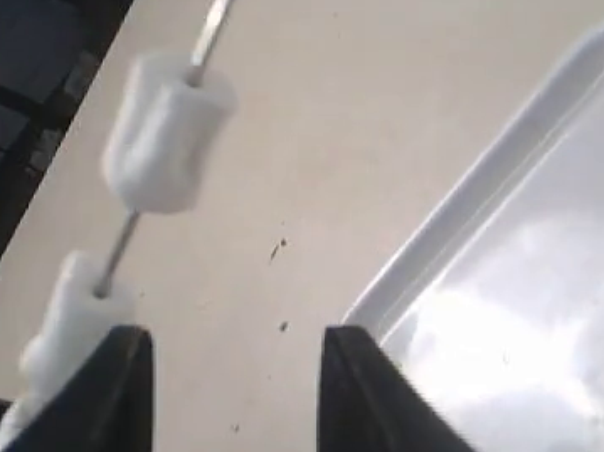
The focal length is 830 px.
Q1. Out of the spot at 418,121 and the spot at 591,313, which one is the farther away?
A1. the spot at 418,121

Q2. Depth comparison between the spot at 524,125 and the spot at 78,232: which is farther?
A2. Looks like the spot at 78,232.

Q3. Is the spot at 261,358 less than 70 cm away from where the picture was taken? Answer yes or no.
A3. yes

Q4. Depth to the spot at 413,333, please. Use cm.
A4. Close to 33.7 cm.

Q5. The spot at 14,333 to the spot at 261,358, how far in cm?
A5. 43.9 cm

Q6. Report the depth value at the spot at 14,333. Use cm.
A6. It's about 77.8 cm away.

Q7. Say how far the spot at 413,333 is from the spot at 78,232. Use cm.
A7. Somewhere around 47.9 cm.

